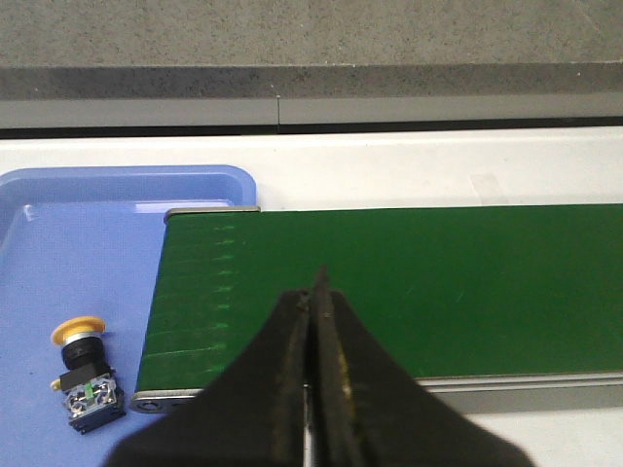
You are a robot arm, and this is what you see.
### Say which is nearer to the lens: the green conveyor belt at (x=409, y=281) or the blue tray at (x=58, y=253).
Closer: the green conveyor belt

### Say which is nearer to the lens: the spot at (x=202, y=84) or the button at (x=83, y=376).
Closer: the button at (x=83, y=376)

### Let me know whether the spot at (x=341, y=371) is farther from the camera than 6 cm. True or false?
True.

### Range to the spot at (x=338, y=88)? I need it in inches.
I'd estimate 20.8 in.

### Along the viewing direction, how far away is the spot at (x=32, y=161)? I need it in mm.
It's roughly 531 mm from the lens.

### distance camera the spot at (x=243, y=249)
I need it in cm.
Roughly 37.9 cm.

